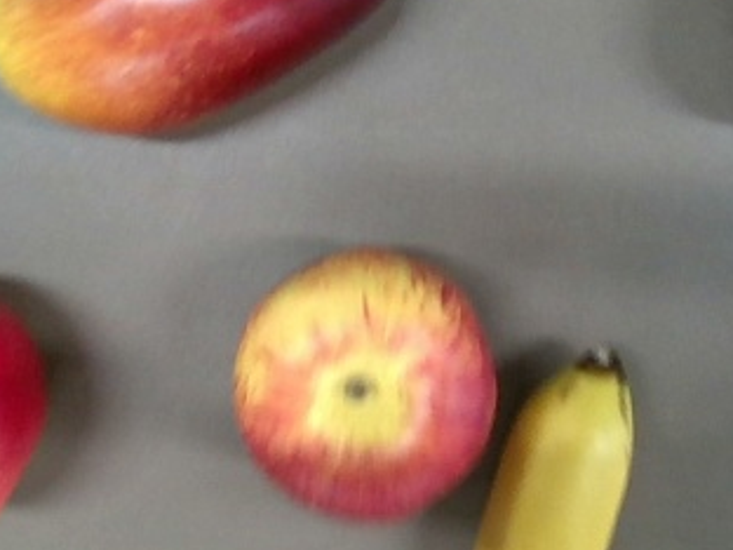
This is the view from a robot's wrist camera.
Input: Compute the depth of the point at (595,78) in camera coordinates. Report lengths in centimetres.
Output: 28.6
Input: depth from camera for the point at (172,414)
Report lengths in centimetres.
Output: 30.4
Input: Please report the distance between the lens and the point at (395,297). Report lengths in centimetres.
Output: 23.6
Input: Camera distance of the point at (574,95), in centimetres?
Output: 28.7
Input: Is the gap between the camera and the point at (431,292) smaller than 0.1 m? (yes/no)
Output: No
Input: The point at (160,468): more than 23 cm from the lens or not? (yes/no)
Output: Yes
